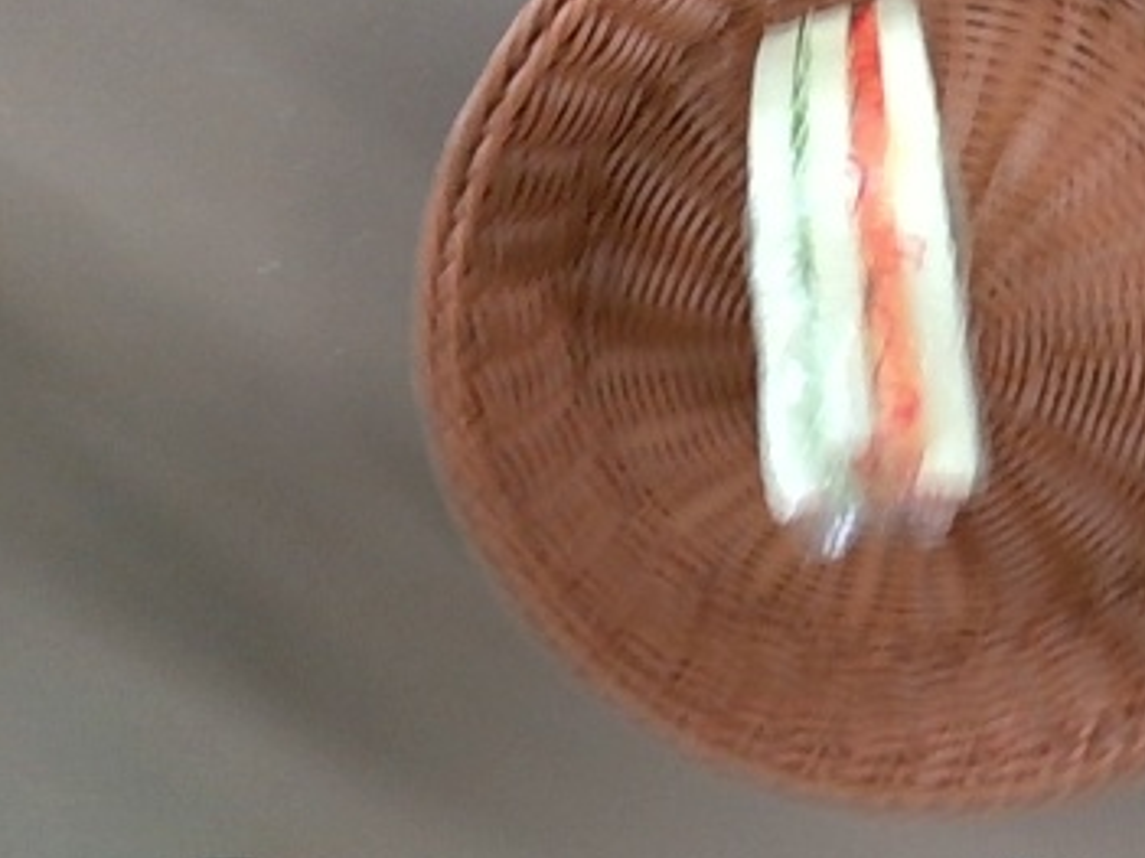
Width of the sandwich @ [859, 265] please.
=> approx. 5.4 cm
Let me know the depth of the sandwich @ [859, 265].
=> approx. 31.6 cm
